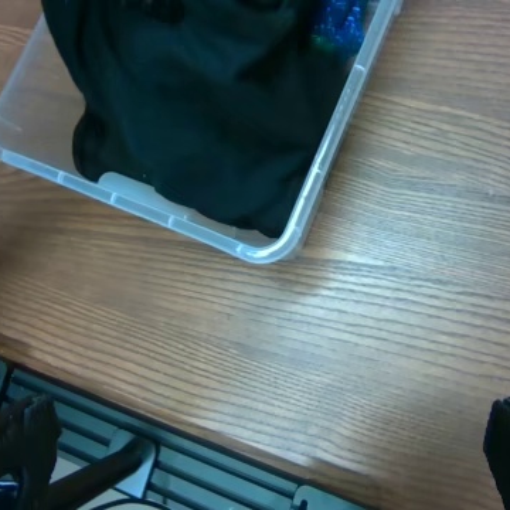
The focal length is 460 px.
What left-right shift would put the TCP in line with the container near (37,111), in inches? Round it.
Left by 8 in.

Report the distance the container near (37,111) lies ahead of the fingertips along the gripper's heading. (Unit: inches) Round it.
14 in.

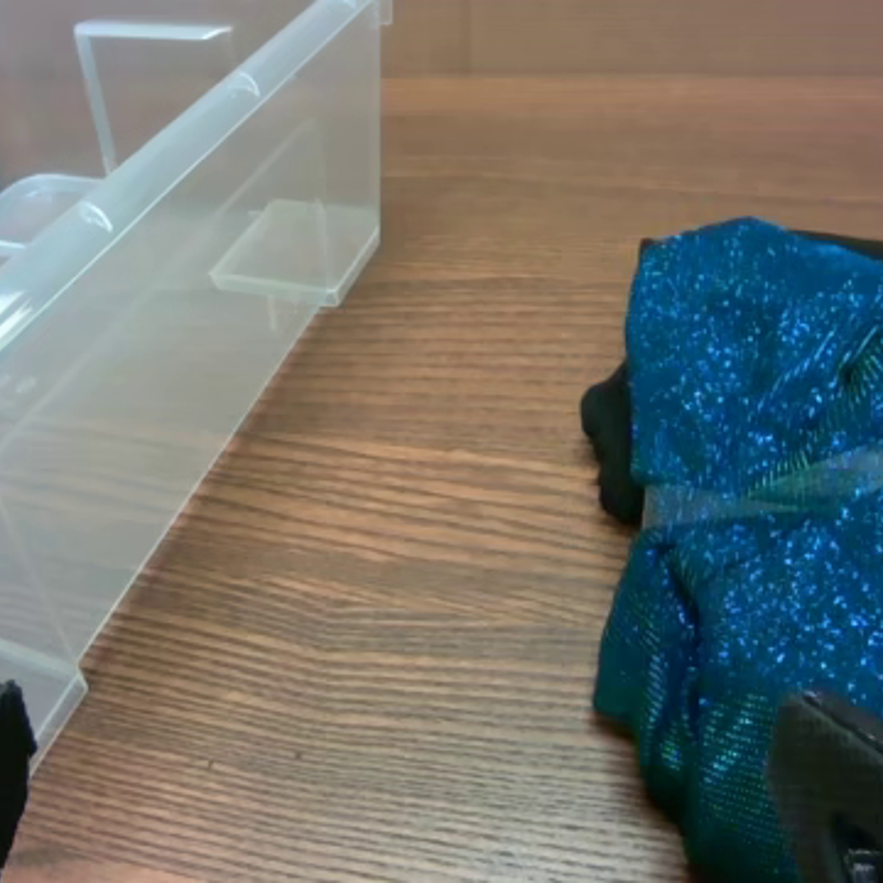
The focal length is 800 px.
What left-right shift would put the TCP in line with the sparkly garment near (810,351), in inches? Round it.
Right by 4 in.

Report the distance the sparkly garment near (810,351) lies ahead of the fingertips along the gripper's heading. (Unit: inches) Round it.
5 in.

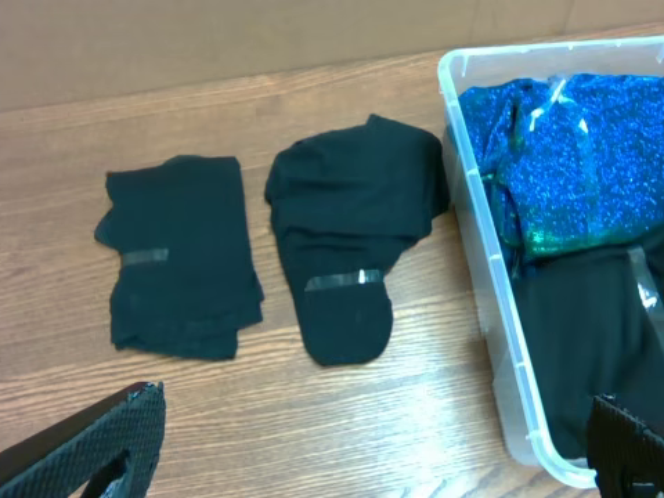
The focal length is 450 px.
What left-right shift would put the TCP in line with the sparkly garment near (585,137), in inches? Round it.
Right by 7 in.

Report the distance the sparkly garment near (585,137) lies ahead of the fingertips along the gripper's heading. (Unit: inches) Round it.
13 in.

